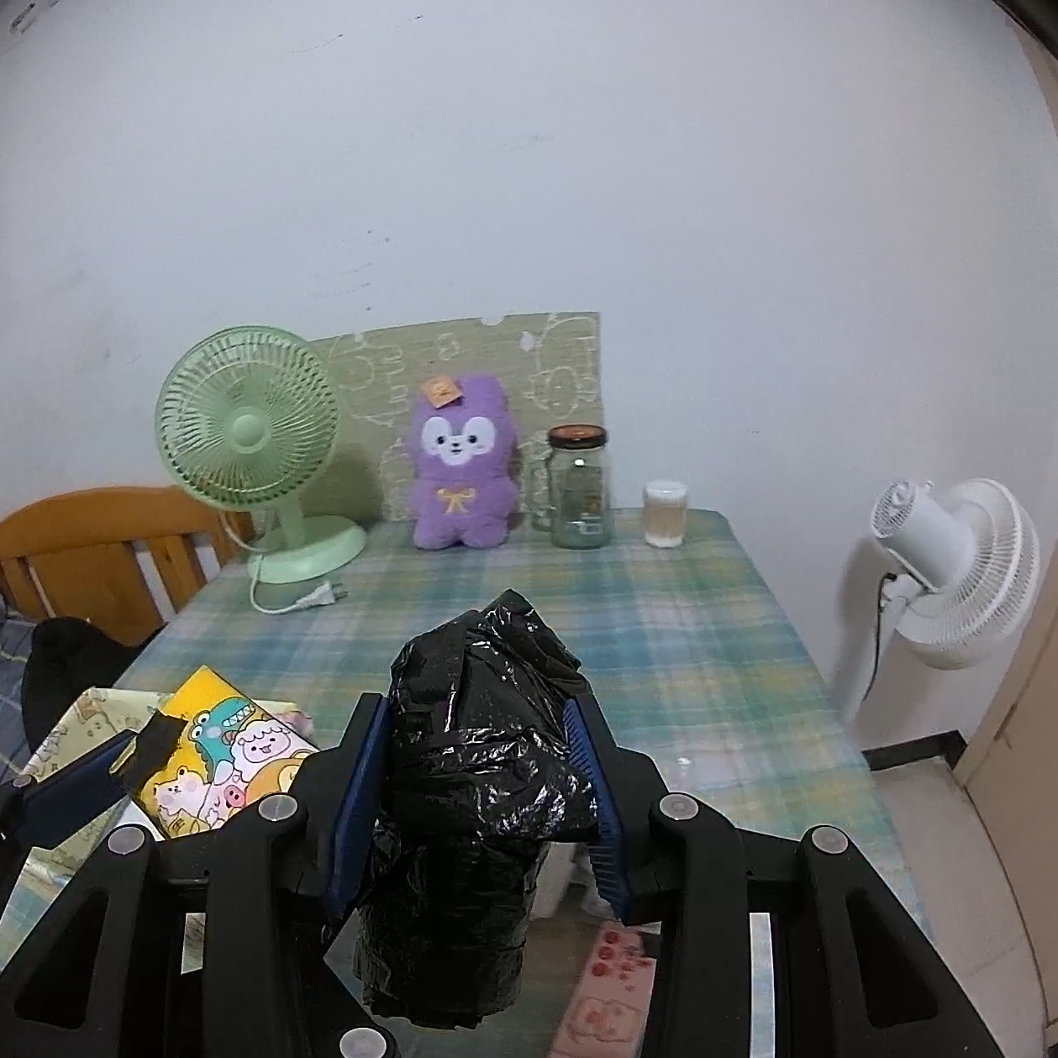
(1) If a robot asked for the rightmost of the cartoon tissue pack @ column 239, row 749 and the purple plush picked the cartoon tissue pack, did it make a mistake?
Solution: yes
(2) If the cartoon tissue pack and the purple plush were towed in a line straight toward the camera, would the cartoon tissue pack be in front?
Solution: yes
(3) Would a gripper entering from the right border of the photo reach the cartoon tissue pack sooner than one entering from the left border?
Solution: no
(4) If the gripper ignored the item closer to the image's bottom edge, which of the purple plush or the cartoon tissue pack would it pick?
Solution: the purple plush
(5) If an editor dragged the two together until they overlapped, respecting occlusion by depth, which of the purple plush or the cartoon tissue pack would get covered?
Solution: the purple plush
